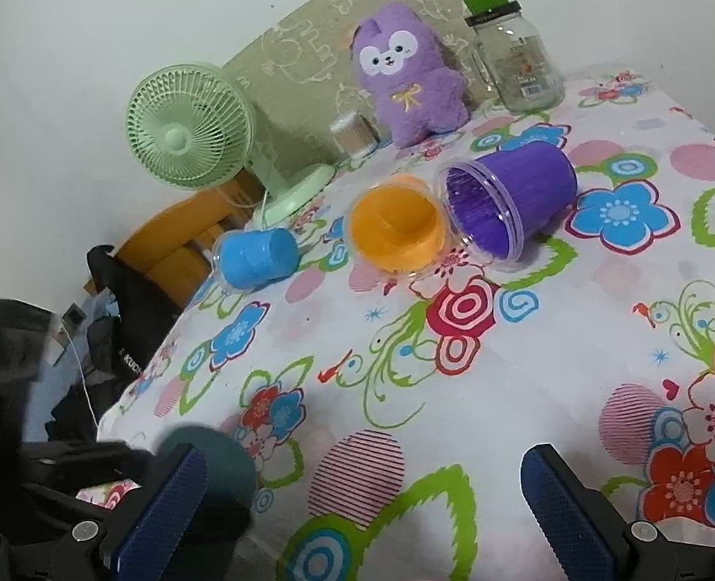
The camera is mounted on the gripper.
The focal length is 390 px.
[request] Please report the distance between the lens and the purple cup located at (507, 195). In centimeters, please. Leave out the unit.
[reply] 20.3
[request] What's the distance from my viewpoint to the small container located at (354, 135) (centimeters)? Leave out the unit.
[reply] 62.3
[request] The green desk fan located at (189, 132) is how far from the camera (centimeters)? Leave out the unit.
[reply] 49.8
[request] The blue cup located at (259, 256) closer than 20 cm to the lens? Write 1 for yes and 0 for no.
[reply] 0
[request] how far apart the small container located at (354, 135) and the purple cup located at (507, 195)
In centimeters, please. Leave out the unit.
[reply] 47.6
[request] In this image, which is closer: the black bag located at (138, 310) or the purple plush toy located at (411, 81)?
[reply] purple plush toy
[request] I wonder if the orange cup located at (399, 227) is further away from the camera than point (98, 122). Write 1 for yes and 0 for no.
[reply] 0
